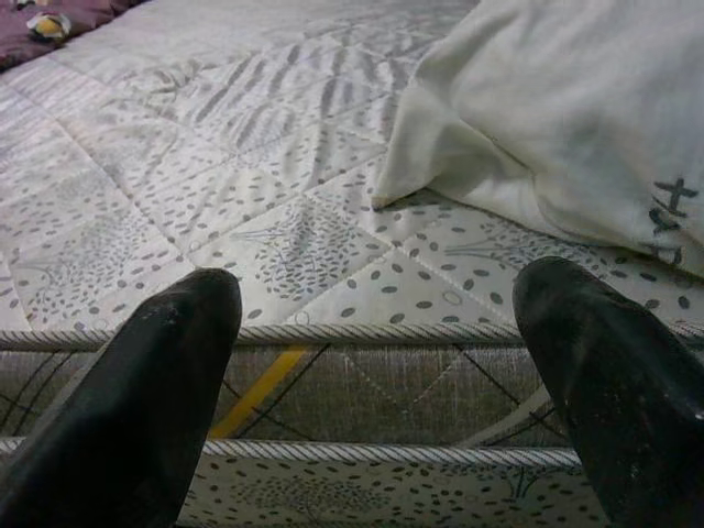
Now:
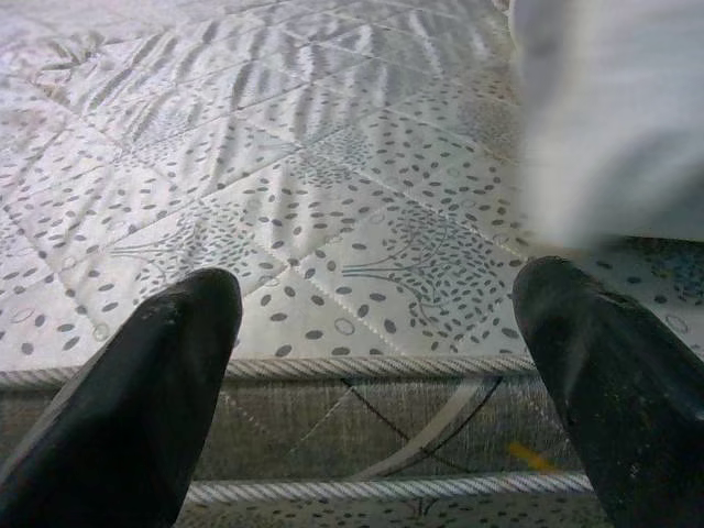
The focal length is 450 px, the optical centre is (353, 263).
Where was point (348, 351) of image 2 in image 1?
[457, 319]
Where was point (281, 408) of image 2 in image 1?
[396, 369]
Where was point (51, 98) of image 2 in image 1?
[161, 116]
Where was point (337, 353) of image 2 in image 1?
[447, 321]
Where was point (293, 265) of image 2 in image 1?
[397, 246]
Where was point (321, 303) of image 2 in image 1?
[428, 277]
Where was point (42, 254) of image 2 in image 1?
[171, 239]
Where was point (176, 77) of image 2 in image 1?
[268, 93]
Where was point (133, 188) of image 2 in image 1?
[242, 185]
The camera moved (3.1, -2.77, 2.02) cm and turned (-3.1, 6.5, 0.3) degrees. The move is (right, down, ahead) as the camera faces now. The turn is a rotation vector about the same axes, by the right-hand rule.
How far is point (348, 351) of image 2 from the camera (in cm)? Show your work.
Match in image 1: (457, 319)
Lens distortion: small
Without the rotation = (457, 319) rotated by (3.1, -6.5, -0.3) degrees = (404, 293)
Disparity in y = 293 - 351 = -58 px
Pixels from centre = 293 - 263 = 30 px
Depth = (focal length * move down - pixels from centre * move ahead) / disparity = (450 * (-2.77) - 30 * 2.02) / (-58) = (-1246.5 - 60.6) / (-58) = -1307.1 / (-58) = 22.5 cm
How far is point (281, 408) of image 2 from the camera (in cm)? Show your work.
Match in image 1: (396, 369)
Lens distortion: small
Without the rotation = (396, 369) rotated by (3.1, -6.5, -0.3) degrees = (345, 343)
Disparity in y = 343 - 408 = -65 px
Pixels from centre = 343 - 263 = 80 px
Depth = (focal length * move down - pixels from centre * move ahead) / disparity = (450 * (-2.77) - 80 * 2.02) / (-65) = (-1246.5 - 161.6) / (-65) = -1408.1 / (-65) = 21.7 cm
